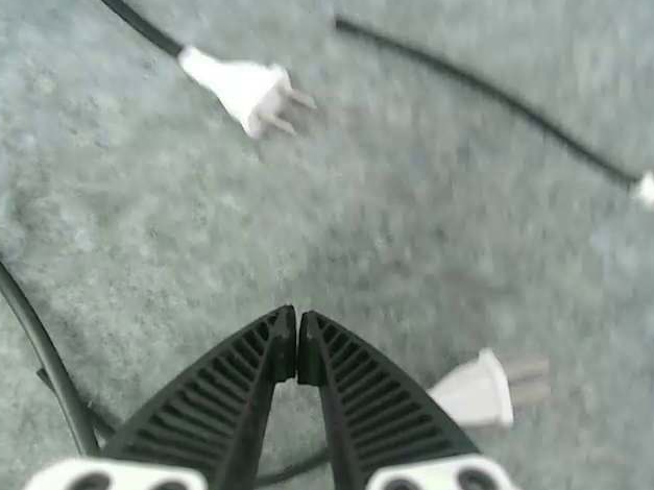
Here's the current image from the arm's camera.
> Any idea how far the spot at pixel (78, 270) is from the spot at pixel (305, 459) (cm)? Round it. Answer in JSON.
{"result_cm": 10}
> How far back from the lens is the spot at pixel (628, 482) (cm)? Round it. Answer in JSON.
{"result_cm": 16}
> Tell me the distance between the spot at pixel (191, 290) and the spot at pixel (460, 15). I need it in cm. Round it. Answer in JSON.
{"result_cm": 14}
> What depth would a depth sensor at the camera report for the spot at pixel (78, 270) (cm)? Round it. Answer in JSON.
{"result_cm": 16}
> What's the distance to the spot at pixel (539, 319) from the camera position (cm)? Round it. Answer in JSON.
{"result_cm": 17}
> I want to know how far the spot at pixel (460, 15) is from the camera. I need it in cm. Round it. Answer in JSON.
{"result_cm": 18}
